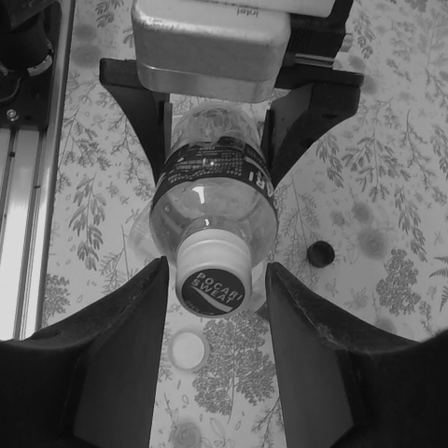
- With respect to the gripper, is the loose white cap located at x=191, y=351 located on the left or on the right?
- left
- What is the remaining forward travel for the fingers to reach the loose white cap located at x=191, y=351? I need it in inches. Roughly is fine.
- approx. 2in
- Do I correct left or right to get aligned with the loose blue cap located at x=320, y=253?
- right
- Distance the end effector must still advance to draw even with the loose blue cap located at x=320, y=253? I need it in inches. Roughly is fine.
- approx. 7in
